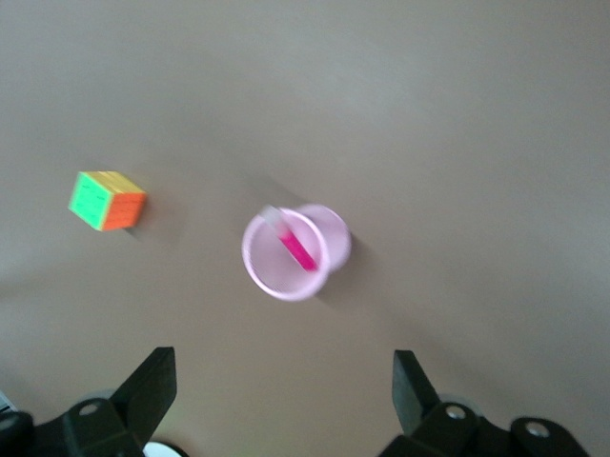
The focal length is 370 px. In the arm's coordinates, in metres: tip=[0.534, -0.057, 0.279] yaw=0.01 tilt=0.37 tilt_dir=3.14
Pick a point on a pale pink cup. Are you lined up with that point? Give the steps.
Pale pink cup: at (259, 267)
Going straight down, the gripper lands at: (386, 265)
Offset right in the image: about -0.119 m
Offset up in the image: about 0.007 m
Image right, in the arm's axes = (cos(yaw), sin(yaw)) = (cos(0.01), sin(0.01)) = (1.000, 0.010)
Image up, in the arm's axes = (-sin(yaw), cos(yaw)) = (-0.010, 1.000)
Move = offset right * image right + offset up * image up = -0.119 * (1.000, 0.010) + 0.007 * (-0.010, 1.000) = (-0.119, 0.006) m
Goal = tip + move = (0.534, -0.057) + (-0.119, 0.006) = (0.415, -0.051) m
Length of the move = sqrt((-0.119)^2 + 0.006^2) = 0.119 m
Lined up (within 0.02 m)? 0.119 >= 0.02, so no
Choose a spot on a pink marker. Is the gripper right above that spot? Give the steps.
Pink marker: at (296, 249)
Going straight down, the gripper lands at: (386, 265)
Offset right in the image: about -0.086 m
Offset up in the image: about 0.024 m
Image right, in the arm's axes = (cos(yaw), sin(yaw)) = (cos(0.01), sin(0.01)) = (1.000, 0.010)
Image up, in the arm's axes = (-sin(yaw), cos(yaw)) = (-0.010, 1.000)
Move = offset right * image right + offset up * image up = -0.086 * (1.000, 0.010) + 0.024 * (-0.010, 1.000) = (-0.086, 0.023) m
Goal = tip + move = (0.534, -0.057) + (-0.086, 0.023) = (0.448, -0.034) m
Length of the move = sqrt((-0.086)^2 + 0.023^2) = 0.089 m
Lined up (within 0.02 m)? 0.089 >= 0.02, so no
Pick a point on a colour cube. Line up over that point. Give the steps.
Colour cube: at (108, 201)
Going straight down, the gripper lands at: (386, 265)
Offset right in the image: about -0.348 m
Offset up in the image: about 0.081 m
Image right, in the arm's axes = (cos(yaw), sin(yaw)) = (cos(0.01), sin(0.01)) = (1.000, 0.010)
Image up, in the arm's axes = (-sin(yaw), cos(yaw)) = (-0.010, 1.000)
Move = offset right * image right + offset up * image up = -0.348 * (1.000, 0.010) + 0.081 * (-0.010, 1.000) = (-0.349, 0.078) m
Goal = tip + move = (0.534, -0.057) + (-0.349, 0.078) = (0.185, 0.021) m
Length of the move = sqrt((-0.349)^2 + 0.078^2) = 0.358 m
Lined up before moving (within 0.02 m)? 0.358 >= 0.02, so no
